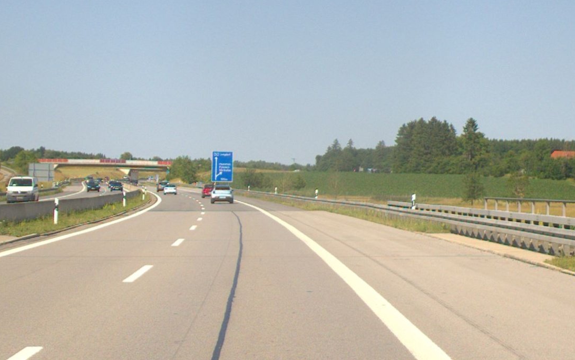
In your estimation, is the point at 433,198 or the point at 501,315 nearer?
the point at 501,315

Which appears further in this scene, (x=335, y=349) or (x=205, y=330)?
(x=205, y=330)

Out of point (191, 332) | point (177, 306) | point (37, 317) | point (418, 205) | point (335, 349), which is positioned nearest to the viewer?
point (335, 349)

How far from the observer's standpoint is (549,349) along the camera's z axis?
1684cm

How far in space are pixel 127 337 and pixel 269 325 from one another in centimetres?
199

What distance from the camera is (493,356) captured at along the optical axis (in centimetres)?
1610

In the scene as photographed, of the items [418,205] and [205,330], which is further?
[418,205]

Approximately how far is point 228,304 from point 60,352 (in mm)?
6703

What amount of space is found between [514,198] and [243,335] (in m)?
36.3

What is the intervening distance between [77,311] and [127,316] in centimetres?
120

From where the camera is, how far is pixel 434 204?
223 ft

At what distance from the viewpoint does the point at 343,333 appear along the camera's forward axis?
18.5 m

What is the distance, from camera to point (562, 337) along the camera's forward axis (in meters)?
18.3

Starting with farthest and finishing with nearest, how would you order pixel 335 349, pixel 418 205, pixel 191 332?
pixel 418 205 > pixel 191 332 > pixel 335 349

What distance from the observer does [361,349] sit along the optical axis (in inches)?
658

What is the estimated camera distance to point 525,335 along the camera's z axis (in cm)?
1825

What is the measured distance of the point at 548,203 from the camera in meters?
46.7

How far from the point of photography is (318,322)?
2000 cm

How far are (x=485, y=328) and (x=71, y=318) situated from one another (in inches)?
188

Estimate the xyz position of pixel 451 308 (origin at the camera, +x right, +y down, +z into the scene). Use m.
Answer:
(2.03, 1.58, 22.36)

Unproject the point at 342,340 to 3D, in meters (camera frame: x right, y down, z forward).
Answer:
(0.53, 1.55, 17.54)

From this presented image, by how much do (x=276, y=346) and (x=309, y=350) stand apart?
41 centimetres

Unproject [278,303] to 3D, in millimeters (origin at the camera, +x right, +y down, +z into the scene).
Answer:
(-115, 1576, 23120)
